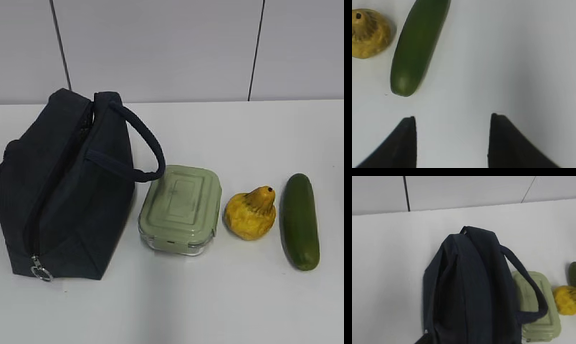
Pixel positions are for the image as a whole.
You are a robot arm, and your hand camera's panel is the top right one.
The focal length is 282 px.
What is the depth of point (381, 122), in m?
0.388
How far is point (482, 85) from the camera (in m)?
0.386
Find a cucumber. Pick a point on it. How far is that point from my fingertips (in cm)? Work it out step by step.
Where the fingertips would meet: at (452, 134), depth ≈ 12.1 cm
Cucumber: at (419, 35), depth ≈ 37.4 cm
Forward = object depth − fingertip depth = 37.4 − 12.1 = 25.3 cm
Right of the fingertips ≈ -4.5 cm
Down from the fingertips ≈ -7.8 cm
Distance = √(forward² + right² + down²) = √(25.3² + (-4.5)² + (-7.8)²) = 26.9 cm
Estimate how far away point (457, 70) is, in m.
0.396
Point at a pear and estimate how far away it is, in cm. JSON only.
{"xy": [362, 34], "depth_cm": 35.7}
